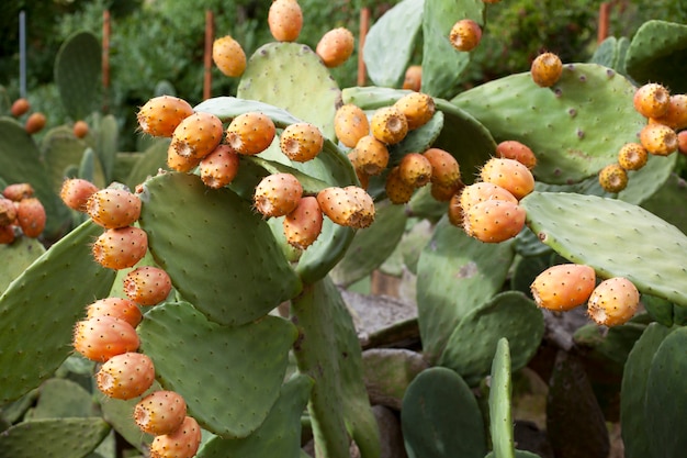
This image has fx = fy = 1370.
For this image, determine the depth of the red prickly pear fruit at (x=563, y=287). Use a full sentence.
The camera is separated from the red prickly pear fruit at (x=563, y=287) by 4.7 ft.
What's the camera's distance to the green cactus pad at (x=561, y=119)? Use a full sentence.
From the viewpoint of this photo, the green cactus pad at (x=561, y=119) is 6.6 ft away.
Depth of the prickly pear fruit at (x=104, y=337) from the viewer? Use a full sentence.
In this image, the depth of the prickly pear fruit at (x=104, y=337) is roughly 4.7 ft.
